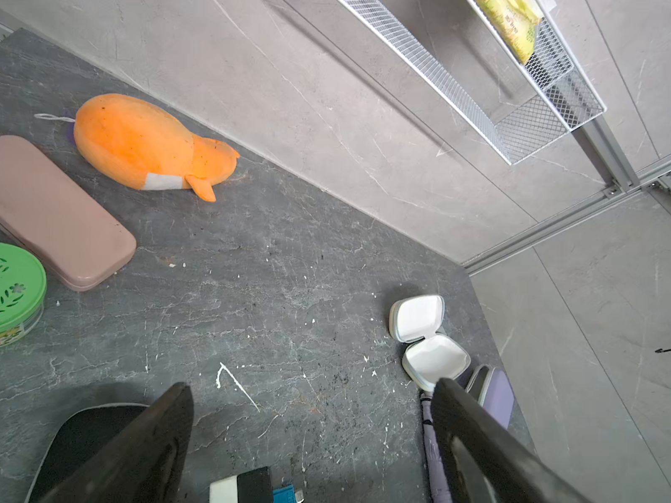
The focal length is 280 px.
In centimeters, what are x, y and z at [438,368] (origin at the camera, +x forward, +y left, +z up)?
(55.0, -18.8, -20.2)

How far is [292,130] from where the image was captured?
529 mm

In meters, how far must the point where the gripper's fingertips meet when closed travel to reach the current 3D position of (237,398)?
0.27

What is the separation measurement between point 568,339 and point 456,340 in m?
0.30

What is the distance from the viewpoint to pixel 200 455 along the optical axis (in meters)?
0.27

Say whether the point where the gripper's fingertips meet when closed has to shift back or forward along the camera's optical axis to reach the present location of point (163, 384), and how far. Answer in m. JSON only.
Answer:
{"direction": "forward", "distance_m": 0.180}

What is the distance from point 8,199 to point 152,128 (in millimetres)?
146

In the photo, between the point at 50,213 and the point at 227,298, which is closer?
the point at 50,213

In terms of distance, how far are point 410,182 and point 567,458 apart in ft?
2.25

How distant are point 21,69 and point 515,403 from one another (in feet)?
3.65

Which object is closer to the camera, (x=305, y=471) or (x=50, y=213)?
(x=50, y=213)

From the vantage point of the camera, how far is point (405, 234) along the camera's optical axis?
0.79 m

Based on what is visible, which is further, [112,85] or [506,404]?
[506,404]

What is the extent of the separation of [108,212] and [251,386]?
25.9 centimetres

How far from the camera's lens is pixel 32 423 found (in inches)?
8.22

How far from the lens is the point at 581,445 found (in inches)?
27.23

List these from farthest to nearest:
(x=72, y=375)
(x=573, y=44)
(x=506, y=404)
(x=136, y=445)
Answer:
(x=506, y=404), (x=573, y=44), (x=72, y=375), (x=136, y=445)

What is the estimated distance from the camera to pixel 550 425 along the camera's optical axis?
2.426 feet

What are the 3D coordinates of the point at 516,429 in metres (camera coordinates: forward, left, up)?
(0.693, -0.408, -0.379)

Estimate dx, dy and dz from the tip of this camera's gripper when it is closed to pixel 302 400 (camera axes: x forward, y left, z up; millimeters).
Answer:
(273, 36, -134)

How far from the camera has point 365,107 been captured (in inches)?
20.38

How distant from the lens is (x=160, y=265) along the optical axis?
1.069 feet

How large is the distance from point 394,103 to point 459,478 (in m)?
0.54

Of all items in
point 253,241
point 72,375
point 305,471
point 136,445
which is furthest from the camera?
point 253,241

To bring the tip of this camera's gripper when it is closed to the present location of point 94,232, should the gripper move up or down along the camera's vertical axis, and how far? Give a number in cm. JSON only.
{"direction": "up", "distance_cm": 6.5}

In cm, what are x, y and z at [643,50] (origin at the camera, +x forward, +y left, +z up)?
(50.3, -51.2, 31.6)

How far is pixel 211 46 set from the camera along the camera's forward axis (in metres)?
0.41
